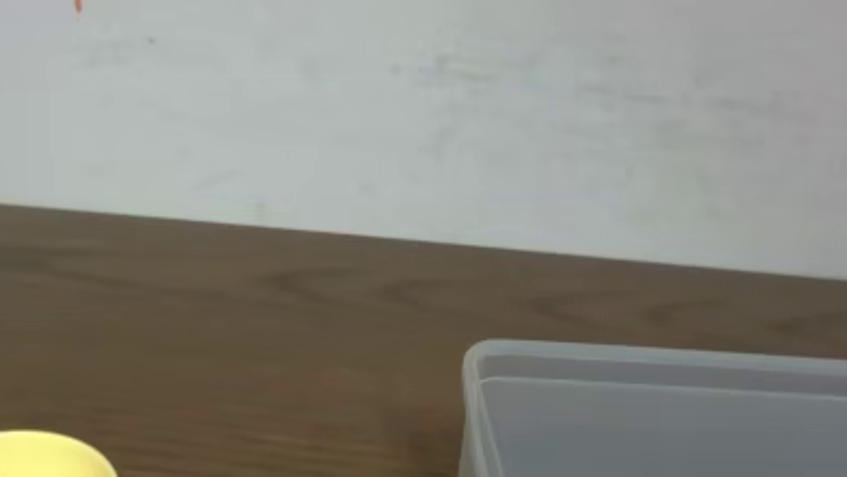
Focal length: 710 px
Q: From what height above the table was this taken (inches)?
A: ~9.7 in
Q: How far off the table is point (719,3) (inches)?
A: ~8.3 in
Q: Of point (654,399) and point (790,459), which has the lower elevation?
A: point (790,459)
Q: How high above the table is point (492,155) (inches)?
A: ~3.3 in
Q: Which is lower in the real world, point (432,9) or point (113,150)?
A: point (113,150)
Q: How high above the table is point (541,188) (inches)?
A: ~2.4 in
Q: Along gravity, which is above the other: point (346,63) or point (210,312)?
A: point (346,63)
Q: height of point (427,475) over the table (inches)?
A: ~0.0 in
